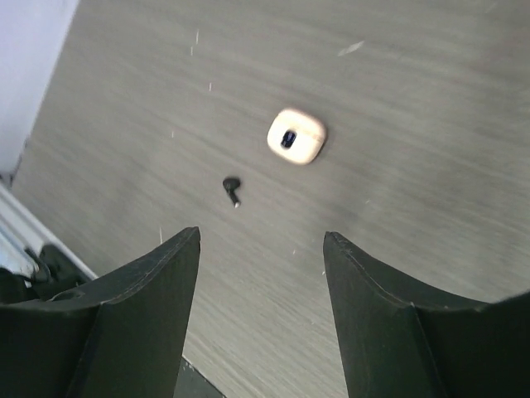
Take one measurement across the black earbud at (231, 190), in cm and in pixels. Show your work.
True size ≈ 2.5 cm
Opposite edges: (231, 177), (231, 201)
Size in the image = 201 - 177 = 24 px
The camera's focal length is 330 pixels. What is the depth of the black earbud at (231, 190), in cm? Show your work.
Distance from the camera = focal length * true size / size in the image = 330 * 2.5 / 24 = 34.4 cm
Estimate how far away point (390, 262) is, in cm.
28.2
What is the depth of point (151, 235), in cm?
39.4
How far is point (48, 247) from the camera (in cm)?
46.5
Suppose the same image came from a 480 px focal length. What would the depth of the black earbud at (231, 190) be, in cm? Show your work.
Distance from the camera = focal length * true size / size in the image = 480 * 2.5 / 24 = 50.0 cm
